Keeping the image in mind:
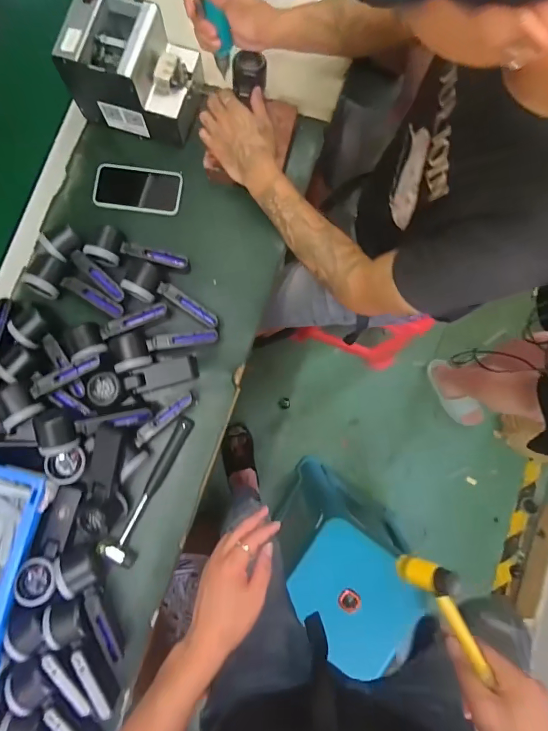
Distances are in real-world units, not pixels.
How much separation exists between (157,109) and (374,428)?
1.150 m

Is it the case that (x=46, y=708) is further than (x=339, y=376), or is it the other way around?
(x=339, y=376)

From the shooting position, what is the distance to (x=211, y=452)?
0.681 metres

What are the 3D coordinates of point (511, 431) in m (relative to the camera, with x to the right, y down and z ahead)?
(0.738, 0.200, 1.377)

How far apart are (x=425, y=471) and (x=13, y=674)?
3.963 feet

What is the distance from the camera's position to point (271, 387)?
139.4 centimetres

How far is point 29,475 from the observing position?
0.608 meters

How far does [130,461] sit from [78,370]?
0.501ft

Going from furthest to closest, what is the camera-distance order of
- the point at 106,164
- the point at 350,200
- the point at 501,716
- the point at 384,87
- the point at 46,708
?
the point at 384,87 > the point at 350,200 > the point at 106,164 > the point at 46,708 > the point at 501,716

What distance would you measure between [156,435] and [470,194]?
52.5cm

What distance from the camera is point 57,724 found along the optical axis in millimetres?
579

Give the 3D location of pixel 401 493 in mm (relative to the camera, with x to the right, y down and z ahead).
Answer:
(413, 415, 1437)

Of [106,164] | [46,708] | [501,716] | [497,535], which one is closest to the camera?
[501,716]

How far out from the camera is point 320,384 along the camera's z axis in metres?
1.433

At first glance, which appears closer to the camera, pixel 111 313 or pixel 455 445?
pixel 111 313

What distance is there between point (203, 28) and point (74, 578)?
0.778m

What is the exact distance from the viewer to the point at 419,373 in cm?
143.1

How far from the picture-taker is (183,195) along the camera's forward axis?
27.19 inches

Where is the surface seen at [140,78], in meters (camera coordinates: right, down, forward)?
(-0.198, -0.426, 0.585)

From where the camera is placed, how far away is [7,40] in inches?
38.23

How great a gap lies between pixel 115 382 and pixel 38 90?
988 millimetres

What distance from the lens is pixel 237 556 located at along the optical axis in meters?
0.503

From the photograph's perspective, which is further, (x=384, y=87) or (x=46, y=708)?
(x=384, y=87)
